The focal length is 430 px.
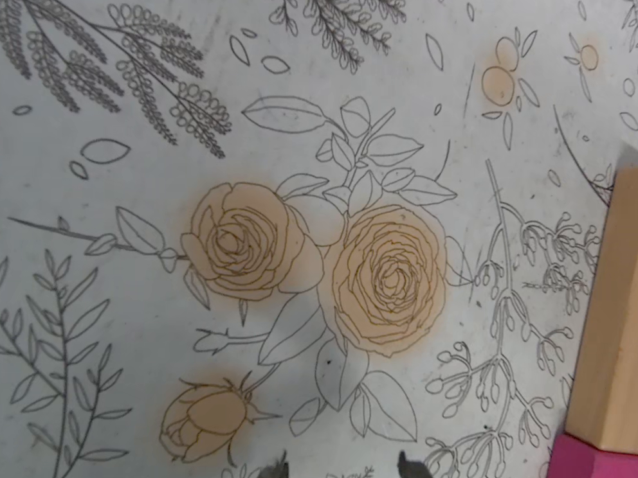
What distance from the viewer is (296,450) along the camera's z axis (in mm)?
109

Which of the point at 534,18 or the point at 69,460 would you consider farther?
the point at 534,18

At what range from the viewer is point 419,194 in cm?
11.9

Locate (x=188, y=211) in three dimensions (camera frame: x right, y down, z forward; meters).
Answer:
(-0.029, -0.006, 0.097)

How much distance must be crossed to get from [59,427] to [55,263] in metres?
0.031

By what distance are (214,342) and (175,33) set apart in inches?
2.53

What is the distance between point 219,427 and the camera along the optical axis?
4.01 inches

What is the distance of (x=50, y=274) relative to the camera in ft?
0.289

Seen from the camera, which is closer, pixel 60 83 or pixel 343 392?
pixel 60 83

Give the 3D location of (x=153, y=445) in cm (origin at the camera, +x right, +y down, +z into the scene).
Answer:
(-3.6, 4.2, 9.7)

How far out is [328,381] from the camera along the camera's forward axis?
0.366ft

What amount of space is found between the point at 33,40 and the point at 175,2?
0.028 m

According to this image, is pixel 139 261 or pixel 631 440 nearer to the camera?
pixel 139 261

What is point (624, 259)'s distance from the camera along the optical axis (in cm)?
13.9

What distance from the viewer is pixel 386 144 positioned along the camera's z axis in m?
0.115

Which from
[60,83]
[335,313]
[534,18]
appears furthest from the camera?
[534,18]

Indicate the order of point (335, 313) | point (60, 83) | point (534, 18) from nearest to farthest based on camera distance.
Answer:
1. point (60, 83)
2. point (335, 313)
3. point (534, 18)

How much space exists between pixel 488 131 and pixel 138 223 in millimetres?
99

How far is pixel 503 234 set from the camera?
0.431ft

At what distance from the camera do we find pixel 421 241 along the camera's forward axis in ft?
0.394

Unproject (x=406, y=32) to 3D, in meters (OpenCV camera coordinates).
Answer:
(0.024, -0.052, 0.115)

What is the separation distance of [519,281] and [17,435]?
133 millimetres
